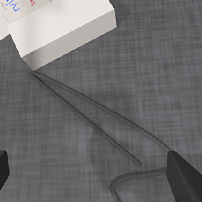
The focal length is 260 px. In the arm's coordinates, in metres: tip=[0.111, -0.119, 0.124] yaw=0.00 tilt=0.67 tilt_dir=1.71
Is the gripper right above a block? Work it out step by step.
Block: at (62, 26)
Where the gripper would land if it went straight down: (102, 168)
Error right in the picture ≈ -0.033 m
Error up in the picture ≈ 0.123 m
Picture right, in the arm's axes = (cos(yaw), sin(yaw)) = (cos(0.00), sin(0.00)) = (1.000, 0.000)
Picture up, in the arm's axes = (-sin(yaw), cos(yaw)) = (0.000, 1.000)
Move = error right × picture right + error up × picture up = -0.033 × (1.000, 0.000) + 0.123 × (0.000, 1.000) = (-0.033, 0.123) m
Target = tip + move = (0.111, -0.119) + (-0.033, 0.123) = (0.078, 0.004) m
Length of the move = √((-0.033)² + 0.123²) = 0.127 m
Lined up (within 0.02 m)? 0.127 ≥ 0.02, so no
